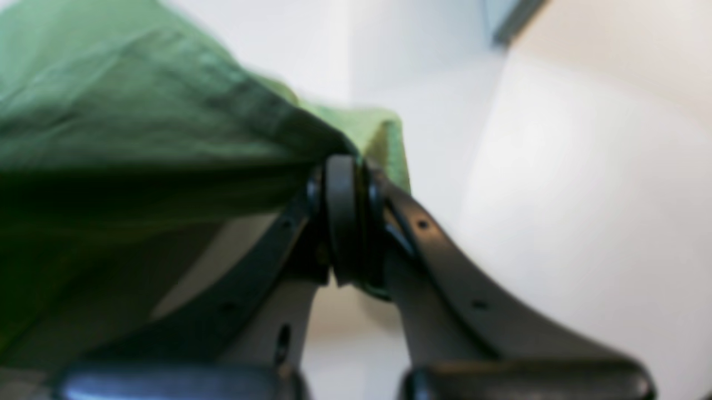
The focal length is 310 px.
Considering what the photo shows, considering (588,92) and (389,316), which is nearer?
(389,316)

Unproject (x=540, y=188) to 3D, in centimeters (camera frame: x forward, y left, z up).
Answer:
(28.9, -17.5, 1.1)

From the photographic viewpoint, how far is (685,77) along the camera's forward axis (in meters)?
0.394

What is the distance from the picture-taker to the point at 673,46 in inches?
16.10

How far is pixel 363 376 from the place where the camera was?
232 millimetres

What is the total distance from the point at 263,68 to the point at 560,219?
306 millimetres

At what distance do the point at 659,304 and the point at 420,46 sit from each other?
33.2 cm

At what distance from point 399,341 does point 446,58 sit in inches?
11.00

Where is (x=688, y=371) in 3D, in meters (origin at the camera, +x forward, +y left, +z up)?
(0.253, -0.284, -0.147)

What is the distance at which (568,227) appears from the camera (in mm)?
281

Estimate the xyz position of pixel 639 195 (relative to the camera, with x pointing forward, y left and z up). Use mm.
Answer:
(310, -290, 5)

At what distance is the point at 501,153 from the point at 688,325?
227mm

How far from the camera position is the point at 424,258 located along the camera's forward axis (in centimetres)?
7.1

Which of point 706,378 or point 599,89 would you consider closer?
point 706,378

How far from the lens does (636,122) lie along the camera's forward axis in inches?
13.53

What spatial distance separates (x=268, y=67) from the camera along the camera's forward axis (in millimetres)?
276

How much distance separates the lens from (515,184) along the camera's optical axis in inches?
11.21

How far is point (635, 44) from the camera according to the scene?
1.281 ft

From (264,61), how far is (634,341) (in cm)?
40.4

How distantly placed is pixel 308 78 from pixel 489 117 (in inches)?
7.14
